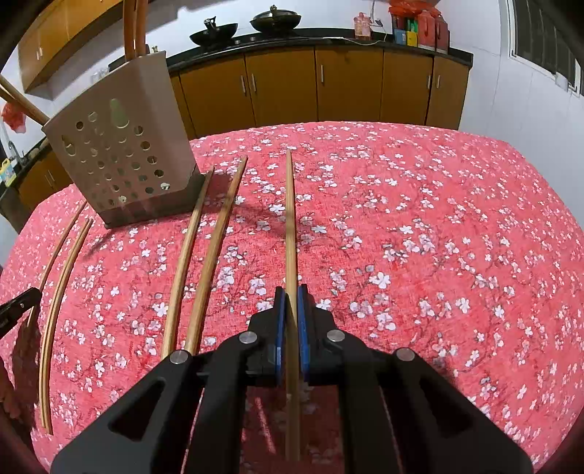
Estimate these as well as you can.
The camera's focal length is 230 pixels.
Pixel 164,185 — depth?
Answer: About 169 millimetres.
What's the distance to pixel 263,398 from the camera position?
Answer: About 93 millimetres.
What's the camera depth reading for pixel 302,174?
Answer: About 212 millimetres.
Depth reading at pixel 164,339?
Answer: About 111 millimetres.
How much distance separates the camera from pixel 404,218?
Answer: About 163 millimetres.
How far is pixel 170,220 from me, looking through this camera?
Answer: About 186 millimetres.
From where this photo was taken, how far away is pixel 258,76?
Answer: About 985 millimetres.
